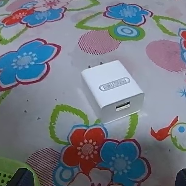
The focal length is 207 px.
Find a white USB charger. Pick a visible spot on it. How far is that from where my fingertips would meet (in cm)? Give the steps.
Where the fingertips would meet: pixel (106, 172), depth ≈ 12.9 cm
White USB charger: pixel (112, 91), depth ≈ 16.3 cm
Ahead = object depth - fingertip depth = 16.3 - 12.9 = 3.4 cm
Right of the fingertips ≈ 0.5 cm
Down from the fingertips ≈ -5.6 cm
Straight-line distance = sqrt(ahead^2 + right^2 + down^2) = sqrt(3.4^2 + 0.5^2 + (-5.6)^2) = 6.6 cm
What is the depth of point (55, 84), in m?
0.203
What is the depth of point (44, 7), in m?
0.325
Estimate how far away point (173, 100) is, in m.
0.188
